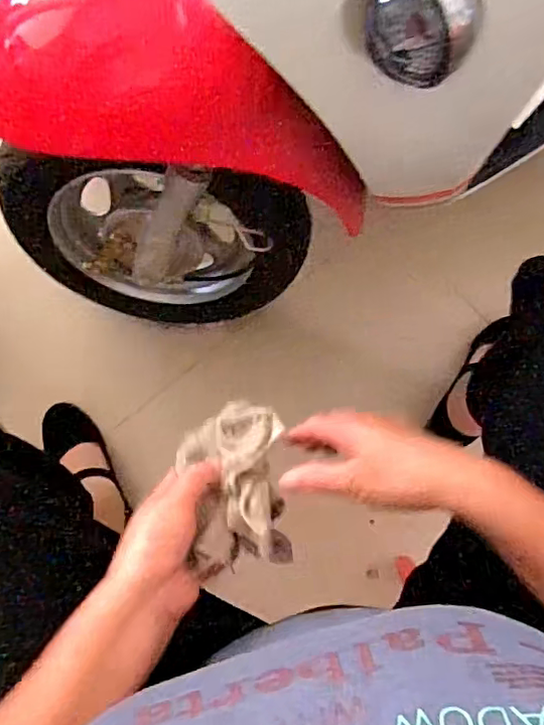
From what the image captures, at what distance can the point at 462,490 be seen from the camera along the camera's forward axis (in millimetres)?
369

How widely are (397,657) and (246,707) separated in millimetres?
66

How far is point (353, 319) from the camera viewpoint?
98.1 centimetres

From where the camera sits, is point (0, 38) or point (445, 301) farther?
point (445, 301)

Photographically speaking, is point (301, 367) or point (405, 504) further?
point (301, 367)

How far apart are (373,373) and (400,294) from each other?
0.139 meters

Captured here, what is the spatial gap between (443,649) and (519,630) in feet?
0.156

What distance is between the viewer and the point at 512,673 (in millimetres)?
227

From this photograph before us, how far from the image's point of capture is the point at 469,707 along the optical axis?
21.4 centimetres

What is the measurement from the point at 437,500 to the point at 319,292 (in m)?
0.643

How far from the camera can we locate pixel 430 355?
948 millimetres

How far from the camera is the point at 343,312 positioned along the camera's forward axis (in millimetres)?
985

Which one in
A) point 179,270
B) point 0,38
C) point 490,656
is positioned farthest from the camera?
point 179,270

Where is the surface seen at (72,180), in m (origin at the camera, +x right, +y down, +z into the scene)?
(-0.246, -0.224, 0.709)

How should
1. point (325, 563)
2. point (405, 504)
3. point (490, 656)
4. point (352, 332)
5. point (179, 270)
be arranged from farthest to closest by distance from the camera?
point (352, 332), point (325, 563), point (179, 270), point (405, 504), point (490, 656)

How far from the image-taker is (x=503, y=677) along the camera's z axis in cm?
22.6

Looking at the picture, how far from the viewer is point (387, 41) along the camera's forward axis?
1.095ft

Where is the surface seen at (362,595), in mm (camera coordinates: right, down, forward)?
(136, 353, 871)

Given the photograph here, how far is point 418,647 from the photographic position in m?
0.244

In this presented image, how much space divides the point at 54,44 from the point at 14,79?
1.98 inches

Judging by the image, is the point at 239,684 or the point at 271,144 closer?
the point at 239,684

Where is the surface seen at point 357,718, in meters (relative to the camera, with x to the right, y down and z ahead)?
(0.033, 0.137, 0.222)

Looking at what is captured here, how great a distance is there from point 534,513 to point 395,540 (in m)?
0.574
